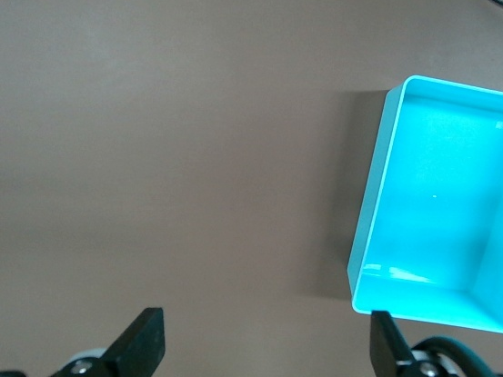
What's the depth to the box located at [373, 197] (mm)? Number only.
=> 477
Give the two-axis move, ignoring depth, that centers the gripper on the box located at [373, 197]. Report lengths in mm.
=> right: 122; up: 12
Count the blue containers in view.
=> There is one blue container.
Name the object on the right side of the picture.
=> An empty plastic bin
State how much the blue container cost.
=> The photo doesn't show what the blue container cost, so I can't tell.
